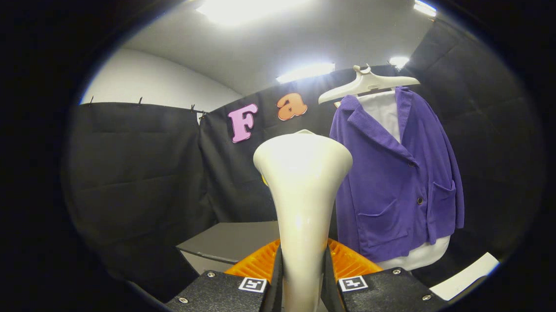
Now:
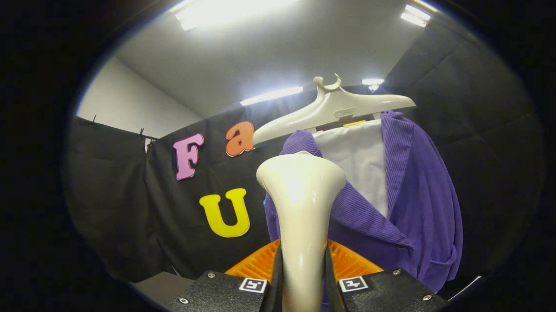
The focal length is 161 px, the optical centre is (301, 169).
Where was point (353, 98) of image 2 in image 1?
[379, 78]
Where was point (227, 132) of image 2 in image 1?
[278, 101]
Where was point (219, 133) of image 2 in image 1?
[270, 103]
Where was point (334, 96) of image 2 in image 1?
[366, 77]
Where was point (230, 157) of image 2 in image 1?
[281, 121]
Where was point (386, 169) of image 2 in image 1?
[397, 117]
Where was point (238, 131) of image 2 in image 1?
[288, 101]
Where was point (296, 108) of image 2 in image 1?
[335, 82]
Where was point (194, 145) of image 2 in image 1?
[249, 113]
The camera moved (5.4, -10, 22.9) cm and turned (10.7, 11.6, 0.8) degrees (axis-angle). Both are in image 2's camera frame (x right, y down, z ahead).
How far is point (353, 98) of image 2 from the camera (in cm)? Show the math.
In image 1: (379, 78)
Lens distortion: too large to triangulate
Estimated depth ≈ 30.3 cm
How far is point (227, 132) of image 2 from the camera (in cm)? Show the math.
In image 1: (278, 101)
Lens distortion: too large to triangulate
Estimated depth ≈ 93.4 cm
